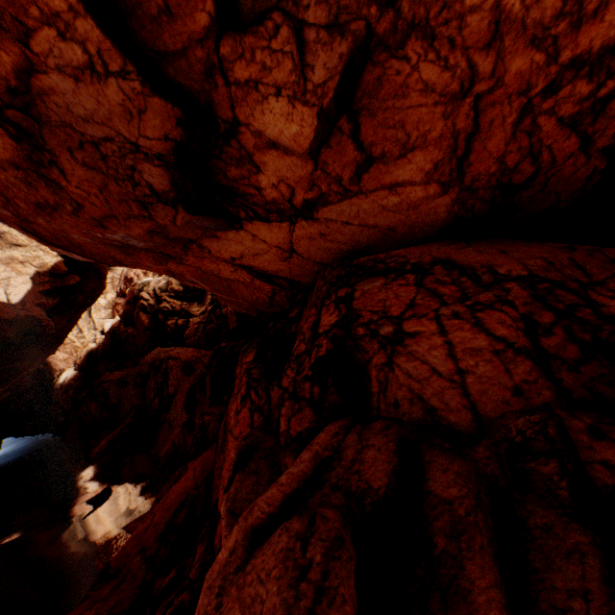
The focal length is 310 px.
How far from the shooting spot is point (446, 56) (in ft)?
14.6

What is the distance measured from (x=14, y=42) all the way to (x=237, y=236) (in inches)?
209

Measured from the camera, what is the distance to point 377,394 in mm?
4805

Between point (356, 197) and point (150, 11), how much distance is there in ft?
15.0

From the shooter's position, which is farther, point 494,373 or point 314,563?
point 494,373

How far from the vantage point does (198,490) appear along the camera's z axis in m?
10.6

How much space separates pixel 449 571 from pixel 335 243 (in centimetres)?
678

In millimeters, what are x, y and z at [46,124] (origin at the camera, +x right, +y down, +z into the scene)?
(-5598, -3928, 6598)

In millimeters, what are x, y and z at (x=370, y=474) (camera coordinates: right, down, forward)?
(660, 1748, 3225)

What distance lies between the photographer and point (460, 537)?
8.54 ft

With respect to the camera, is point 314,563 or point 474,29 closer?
point 314,563

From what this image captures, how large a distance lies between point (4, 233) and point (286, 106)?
26.2 meters

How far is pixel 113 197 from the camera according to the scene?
7809mm

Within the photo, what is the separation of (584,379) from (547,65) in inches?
174

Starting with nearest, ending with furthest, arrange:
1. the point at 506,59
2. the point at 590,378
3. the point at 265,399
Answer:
1. the point at 590,378
2. the point at 506,59
3. the point at 265,399

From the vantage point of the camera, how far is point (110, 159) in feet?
22.2

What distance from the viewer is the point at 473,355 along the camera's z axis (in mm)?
4238

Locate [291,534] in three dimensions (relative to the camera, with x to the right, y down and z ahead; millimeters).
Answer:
(-129, 1851, 2504)

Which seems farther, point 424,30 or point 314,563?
point 424,30

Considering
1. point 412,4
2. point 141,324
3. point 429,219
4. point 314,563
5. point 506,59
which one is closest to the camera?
point 314,563

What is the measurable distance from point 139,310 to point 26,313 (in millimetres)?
17132

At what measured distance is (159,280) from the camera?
42312 millimetres

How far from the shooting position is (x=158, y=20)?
4707 millimetres
